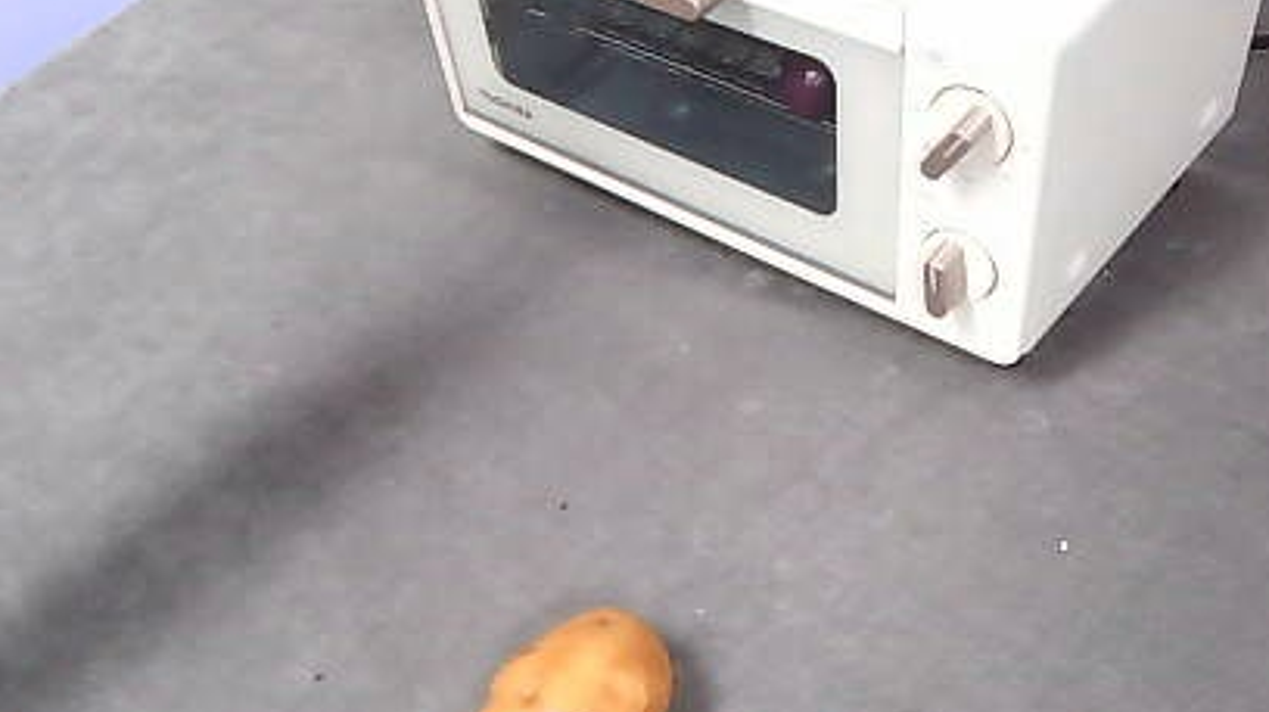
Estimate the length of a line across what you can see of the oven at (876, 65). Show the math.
Physical size ≈ 41.0 cm
Edges: (440, 65), (1245, 65)
Apparent size = 1245 − 440 = 805 px
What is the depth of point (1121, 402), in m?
0.650
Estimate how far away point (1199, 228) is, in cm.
70.4
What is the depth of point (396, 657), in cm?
63.1
